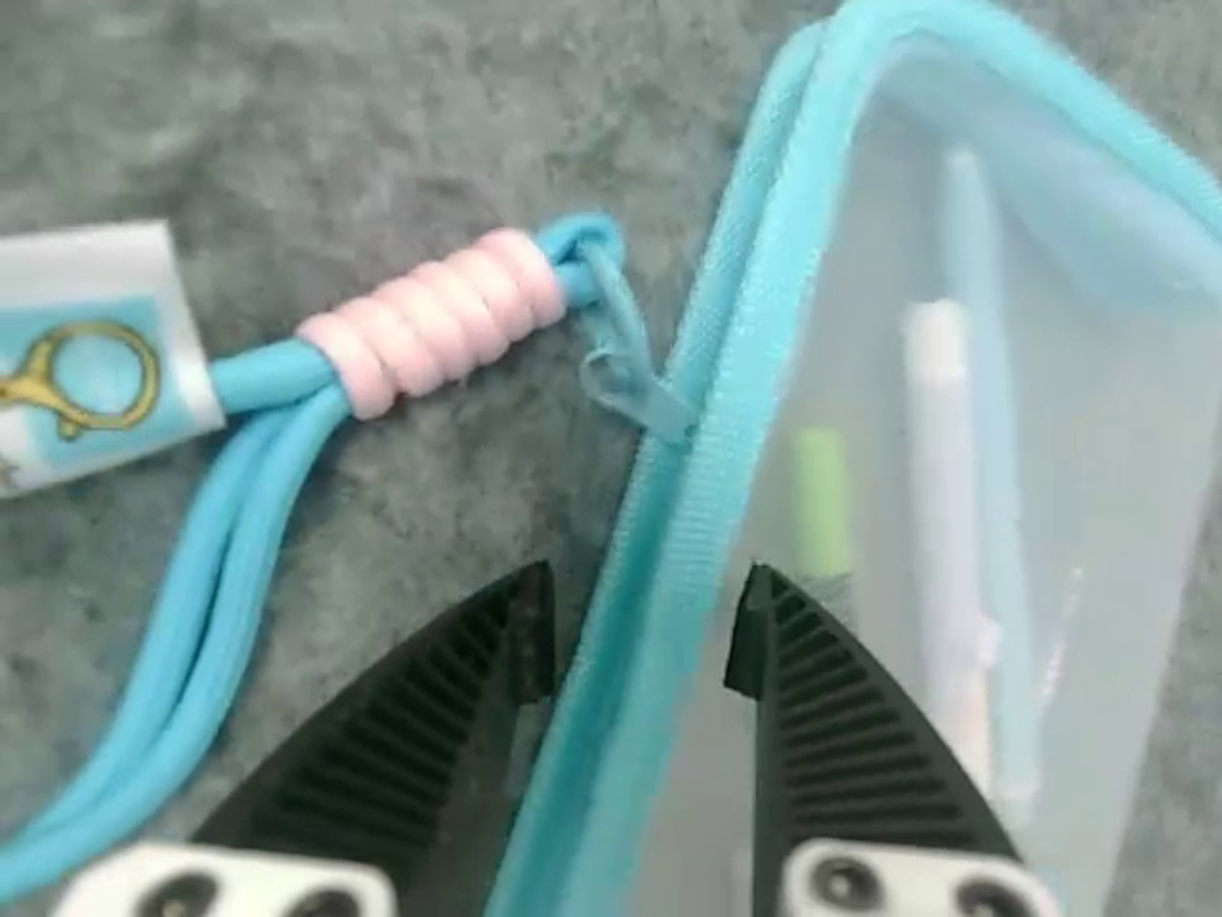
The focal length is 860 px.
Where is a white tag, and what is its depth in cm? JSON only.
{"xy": [77, 352], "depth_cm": 9.3}
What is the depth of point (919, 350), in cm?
16.9
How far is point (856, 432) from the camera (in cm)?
16.4
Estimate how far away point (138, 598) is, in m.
0.11
